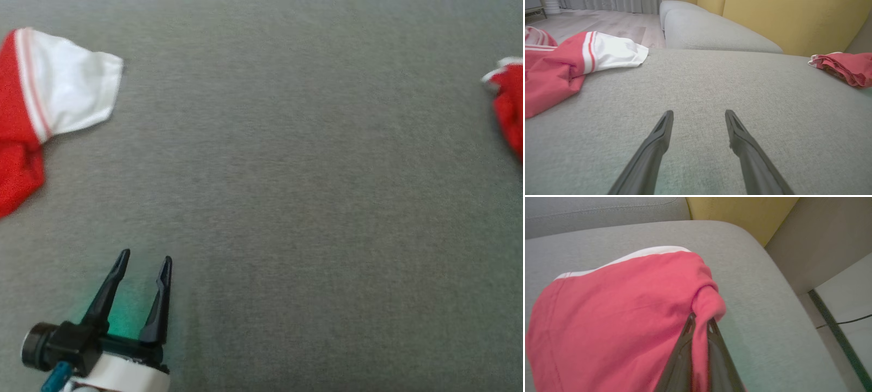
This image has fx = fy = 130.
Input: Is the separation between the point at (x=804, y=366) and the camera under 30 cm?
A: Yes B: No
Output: A
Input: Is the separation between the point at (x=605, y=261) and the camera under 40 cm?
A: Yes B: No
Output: A
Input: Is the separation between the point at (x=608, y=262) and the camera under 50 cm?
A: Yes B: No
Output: A
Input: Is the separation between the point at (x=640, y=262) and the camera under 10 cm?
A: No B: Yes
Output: A
